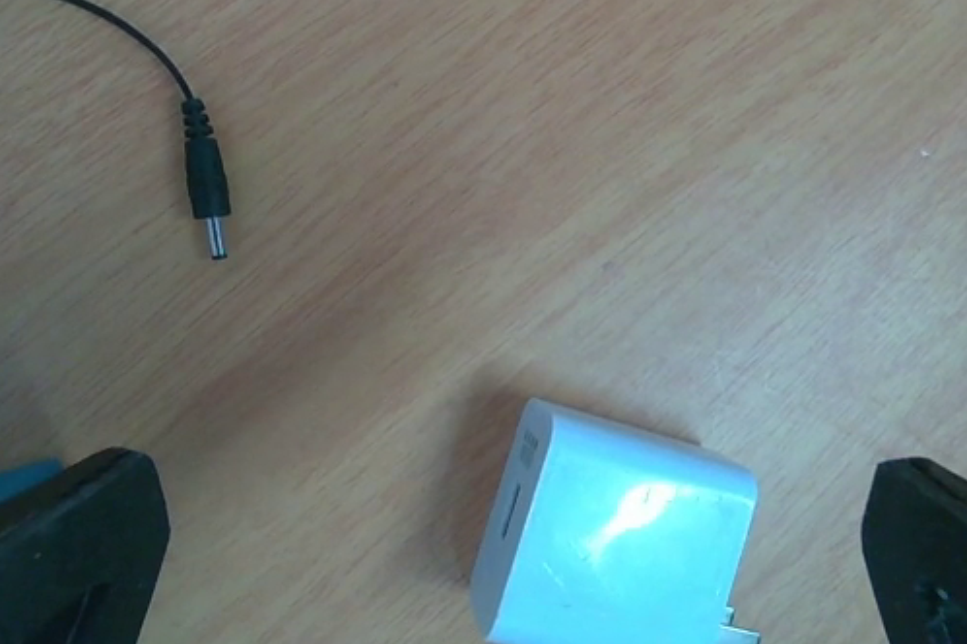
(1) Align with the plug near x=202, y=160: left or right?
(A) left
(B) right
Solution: (A)
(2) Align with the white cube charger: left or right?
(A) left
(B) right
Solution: (B)
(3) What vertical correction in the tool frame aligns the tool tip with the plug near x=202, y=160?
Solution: 1.3 cm up
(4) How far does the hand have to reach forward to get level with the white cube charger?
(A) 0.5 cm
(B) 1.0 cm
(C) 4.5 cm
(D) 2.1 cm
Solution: (C)
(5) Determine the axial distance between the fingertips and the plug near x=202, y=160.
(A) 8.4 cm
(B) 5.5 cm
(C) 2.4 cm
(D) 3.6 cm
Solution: (A)
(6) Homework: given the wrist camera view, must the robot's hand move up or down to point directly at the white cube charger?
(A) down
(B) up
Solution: (A)
